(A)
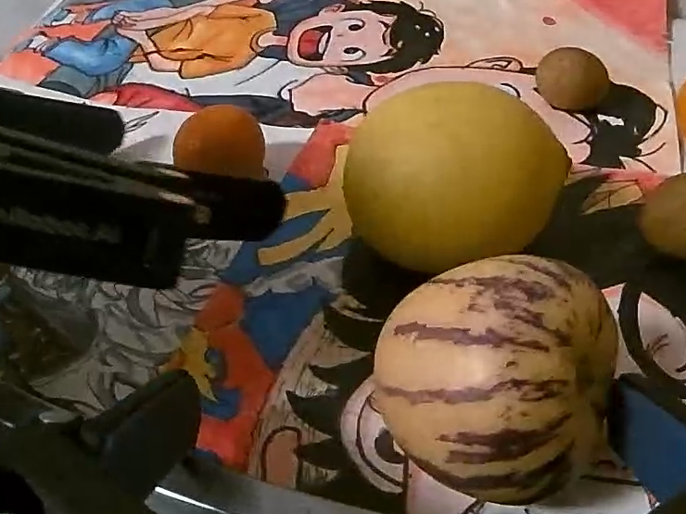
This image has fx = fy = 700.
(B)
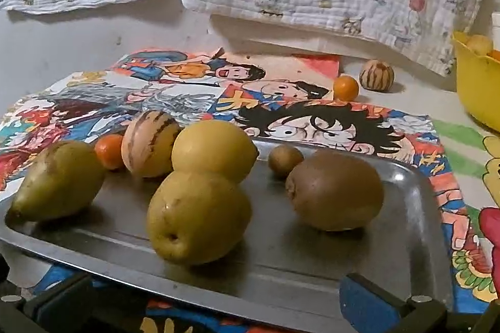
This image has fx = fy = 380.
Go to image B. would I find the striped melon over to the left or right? left
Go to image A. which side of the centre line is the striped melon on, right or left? right
